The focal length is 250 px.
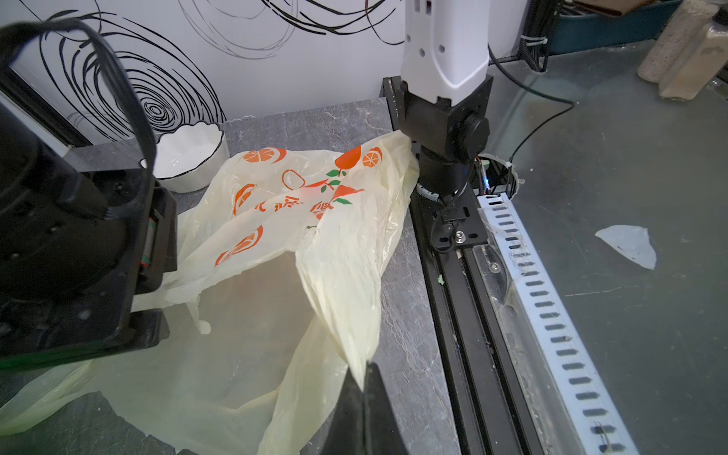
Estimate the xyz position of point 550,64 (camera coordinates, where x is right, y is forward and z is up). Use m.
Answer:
(0.369, 0.495, 0.302)

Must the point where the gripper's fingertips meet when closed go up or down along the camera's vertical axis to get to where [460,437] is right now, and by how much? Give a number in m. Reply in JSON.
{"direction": "down", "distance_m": 0.120}

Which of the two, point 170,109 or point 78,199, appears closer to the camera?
point 78,199

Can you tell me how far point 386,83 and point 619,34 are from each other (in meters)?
0.44

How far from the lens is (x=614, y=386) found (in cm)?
22.1

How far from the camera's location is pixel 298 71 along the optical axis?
20.57 inches

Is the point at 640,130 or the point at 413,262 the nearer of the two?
the point at 413,262

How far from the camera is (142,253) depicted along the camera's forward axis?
0.14 metres

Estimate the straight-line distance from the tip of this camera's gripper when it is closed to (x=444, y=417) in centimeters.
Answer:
18.5

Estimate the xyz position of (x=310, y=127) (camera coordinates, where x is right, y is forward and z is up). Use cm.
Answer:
(-9.8, 49.0, 18.4)

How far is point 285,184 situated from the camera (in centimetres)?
34.7

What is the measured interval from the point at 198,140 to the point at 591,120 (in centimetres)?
67.7

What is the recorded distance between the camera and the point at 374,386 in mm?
77

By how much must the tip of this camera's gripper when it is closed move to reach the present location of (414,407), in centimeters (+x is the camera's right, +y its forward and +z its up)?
(4.9, 13.8, -10.2)

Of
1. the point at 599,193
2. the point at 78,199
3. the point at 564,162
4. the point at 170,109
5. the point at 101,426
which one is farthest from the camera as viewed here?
the point at 170,109

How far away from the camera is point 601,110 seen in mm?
410

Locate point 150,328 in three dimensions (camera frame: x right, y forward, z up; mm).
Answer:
(-119, 143, -52)

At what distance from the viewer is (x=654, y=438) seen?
0.20 m

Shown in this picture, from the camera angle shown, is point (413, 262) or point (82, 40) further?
point (82, 40)

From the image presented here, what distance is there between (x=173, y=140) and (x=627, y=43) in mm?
882

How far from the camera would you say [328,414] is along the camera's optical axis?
8.26 inches

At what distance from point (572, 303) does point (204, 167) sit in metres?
0.52

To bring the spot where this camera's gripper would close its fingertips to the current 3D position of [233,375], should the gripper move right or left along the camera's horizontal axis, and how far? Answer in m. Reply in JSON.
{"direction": "left", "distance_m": 0.133}

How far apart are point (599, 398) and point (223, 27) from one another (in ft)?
2.32

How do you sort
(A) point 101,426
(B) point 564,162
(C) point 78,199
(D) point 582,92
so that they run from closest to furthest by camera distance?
(C) point 78,199
(A) point 101,426
(B) point 564,162
(D) point 582,92

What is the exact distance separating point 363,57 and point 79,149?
2.110ft

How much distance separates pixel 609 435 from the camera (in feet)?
0.67
